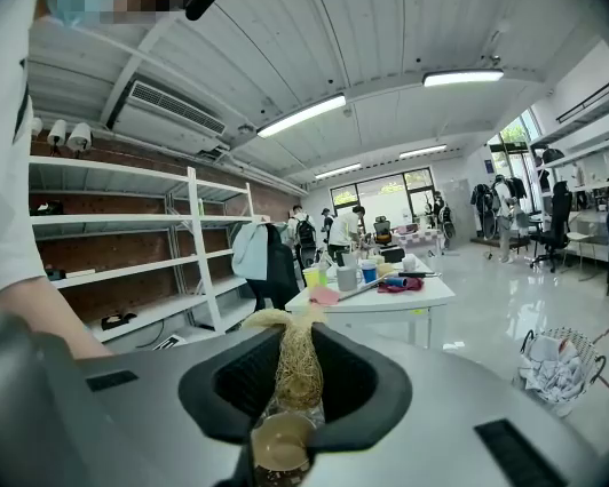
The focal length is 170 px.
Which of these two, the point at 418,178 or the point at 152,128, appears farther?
the point at 418,178

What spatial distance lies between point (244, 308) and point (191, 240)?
1.21 meters

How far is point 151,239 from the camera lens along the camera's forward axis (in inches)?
64.85

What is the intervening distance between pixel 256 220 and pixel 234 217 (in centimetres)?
51.7

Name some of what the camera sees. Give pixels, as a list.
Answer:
- bowl (279, 444)
- scrubber (300, 361)

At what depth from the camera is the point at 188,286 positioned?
1959 mm

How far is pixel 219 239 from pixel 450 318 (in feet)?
10.50

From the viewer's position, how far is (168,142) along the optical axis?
1.72m

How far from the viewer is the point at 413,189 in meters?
4.48

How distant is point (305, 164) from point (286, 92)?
2303 millimetres

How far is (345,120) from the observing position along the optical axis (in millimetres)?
2587

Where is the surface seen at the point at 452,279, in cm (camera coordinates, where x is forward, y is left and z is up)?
(217.5, -228.1, -57.1)

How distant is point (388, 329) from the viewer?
143.2 centimetres

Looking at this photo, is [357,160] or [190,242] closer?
[190,242]

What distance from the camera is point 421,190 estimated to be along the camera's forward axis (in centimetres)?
439.4

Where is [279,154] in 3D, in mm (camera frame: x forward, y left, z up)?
(3528, 540, 1967)

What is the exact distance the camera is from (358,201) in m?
5.04

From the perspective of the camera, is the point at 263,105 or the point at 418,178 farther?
the point at 418,178
